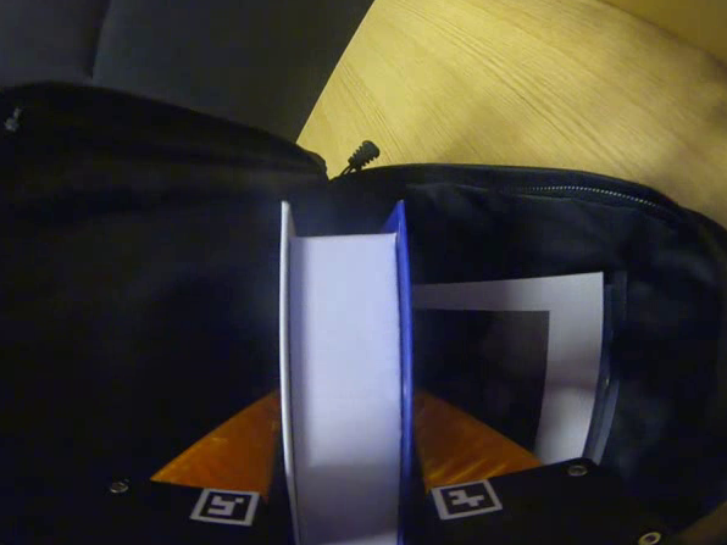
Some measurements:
[request] What is the depth value of the spot at pixel (523, 61)? No need to be exact.
[reply] 22 cm
[request] What is the depth value of the spot at pixel (176, 5)? No need to be exact.
[reply] 30 cm
[request] What is the depth value of the spot at pixel (472, 101)? No need to be exact.
[reply] 27 cm
[request] What is the depth value of the spot at pixel (216, 507)? No need to be exact.
[reply] 7 cm
